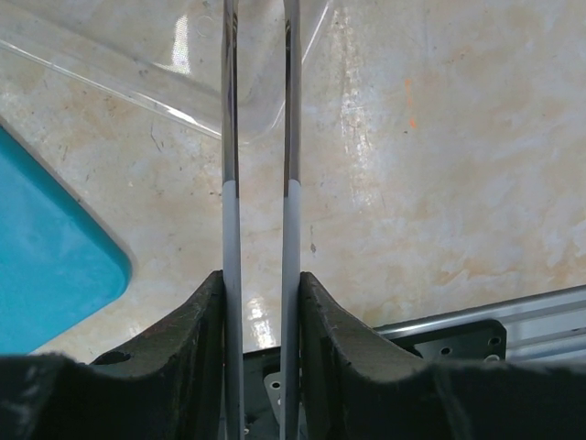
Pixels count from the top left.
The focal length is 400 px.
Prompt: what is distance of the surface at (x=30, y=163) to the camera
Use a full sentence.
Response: Measured from the camera, the surface at (x=30, y=163) is 23.1 cm away.

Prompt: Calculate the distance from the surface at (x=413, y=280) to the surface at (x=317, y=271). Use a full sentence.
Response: A string stretched from the surface at (x=413, y=280) to the surface at (x=317, y=271) would measure 7.4 cm.

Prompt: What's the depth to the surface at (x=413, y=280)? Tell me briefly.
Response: The surface at (x=413, y=280) sits 30.3 cm from the camera.

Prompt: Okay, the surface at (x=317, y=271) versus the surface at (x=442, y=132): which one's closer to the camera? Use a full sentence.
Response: Between the surface at (x=317, y=271) and the surface at (x=442, y=132), the one closer to the camera is the surface at (x=442, y=132).

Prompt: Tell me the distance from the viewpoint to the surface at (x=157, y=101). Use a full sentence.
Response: In this image, the depth of the surface at (x=157, y=101) is roughly 22.7 cm.

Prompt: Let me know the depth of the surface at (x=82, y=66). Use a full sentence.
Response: Measured from the camera, the surface at (x=82, y=66) is 21.5 cm away.

